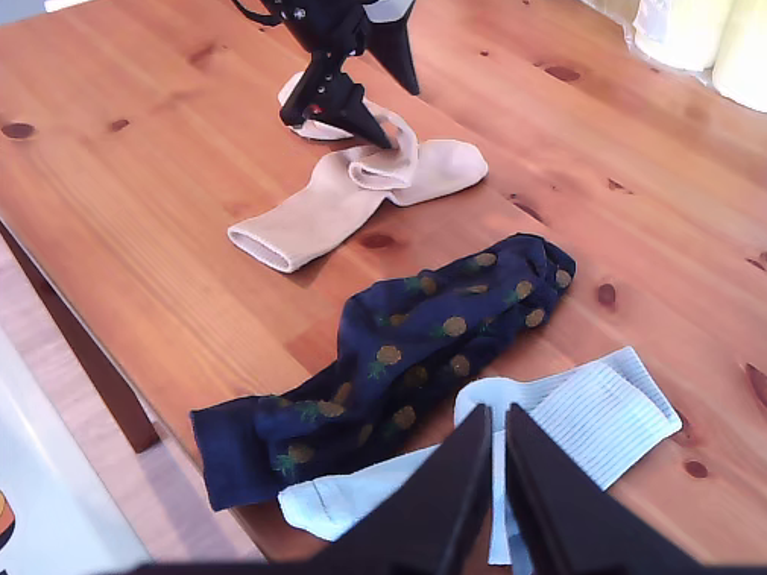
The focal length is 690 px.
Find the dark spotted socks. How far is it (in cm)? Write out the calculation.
Position in the image: (401, 352)
Opposite edges: (208, 494), (554, 244)
Apparent size = √((554 - 208)² + (494 - 244)²) = 427 px
Physical size ≈ 28.8 cm
Distance = focal length · physical size / apparent size = 690 · 28.8 / 427 = 46.5 cm
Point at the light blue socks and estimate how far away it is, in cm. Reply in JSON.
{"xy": [577, 422], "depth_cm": 43.0}
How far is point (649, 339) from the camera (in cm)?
50.1
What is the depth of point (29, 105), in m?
0.648
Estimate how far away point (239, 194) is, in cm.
58.0
